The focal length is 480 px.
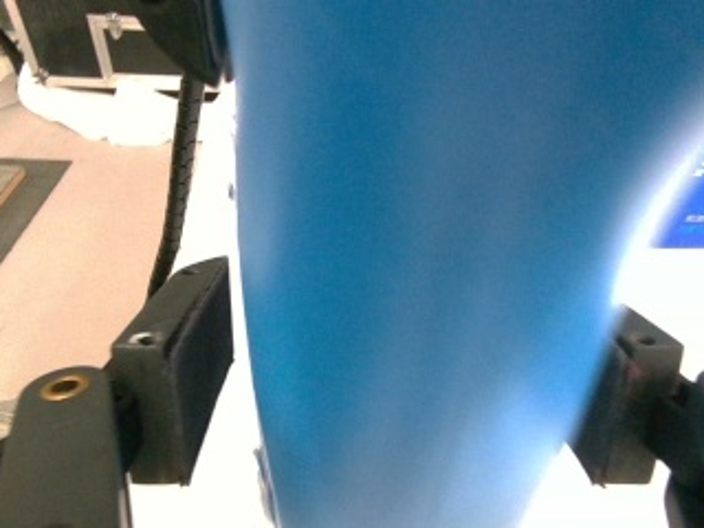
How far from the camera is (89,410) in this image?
0.062 metres

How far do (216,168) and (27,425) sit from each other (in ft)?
1.063

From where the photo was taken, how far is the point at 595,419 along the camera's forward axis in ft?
0.268

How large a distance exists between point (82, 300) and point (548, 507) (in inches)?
44.38

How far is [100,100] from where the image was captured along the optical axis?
1557mm

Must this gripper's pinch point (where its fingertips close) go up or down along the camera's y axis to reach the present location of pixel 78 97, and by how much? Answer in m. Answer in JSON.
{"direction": "up", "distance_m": 0.570}

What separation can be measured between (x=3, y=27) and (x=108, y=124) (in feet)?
1.518

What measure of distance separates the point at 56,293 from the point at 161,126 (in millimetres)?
679

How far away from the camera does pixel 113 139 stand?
4.930 ft

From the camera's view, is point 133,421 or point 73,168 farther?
point 73,168

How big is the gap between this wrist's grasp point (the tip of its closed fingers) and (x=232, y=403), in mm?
138

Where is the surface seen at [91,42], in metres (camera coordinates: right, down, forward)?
(-0.817, -0.694, 1.447)

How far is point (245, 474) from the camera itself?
19.8 cm

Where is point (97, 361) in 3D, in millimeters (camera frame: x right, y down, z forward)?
(-526, 203, 961)

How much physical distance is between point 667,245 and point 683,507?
32.0 centimetres

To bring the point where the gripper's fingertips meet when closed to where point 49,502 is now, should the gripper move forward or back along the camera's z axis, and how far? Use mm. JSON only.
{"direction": "back", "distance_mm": 65}

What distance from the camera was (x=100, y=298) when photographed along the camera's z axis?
3.578 ft

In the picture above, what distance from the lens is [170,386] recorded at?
0.072 meters

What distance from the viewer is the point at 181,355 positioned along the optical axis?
0.246 ft

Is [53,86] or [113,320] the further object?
[53,86]

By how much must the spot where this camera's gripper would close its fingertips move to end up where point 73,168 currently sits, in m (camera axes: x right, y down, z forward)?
(-0.879, -0.308, 1.342)

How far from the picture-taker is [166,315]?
8.1 cm

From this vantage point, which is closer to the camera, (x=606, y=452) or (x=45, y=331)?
(x=606, y=452)

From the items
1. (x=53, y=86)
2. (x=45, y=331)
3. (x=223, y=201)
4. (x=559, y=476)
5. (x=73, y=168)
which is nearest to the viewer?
(x=559, y=476)

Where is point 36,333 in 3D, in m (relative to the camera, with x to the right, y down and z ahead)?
(-0.686, 0.151, 0.999)

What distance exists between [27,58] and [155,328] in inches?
73.65

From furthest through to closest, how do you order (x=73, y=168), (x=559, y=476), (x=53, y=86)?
(x=53, y=86) → (x=73, y=168) → (x=559, y=476)
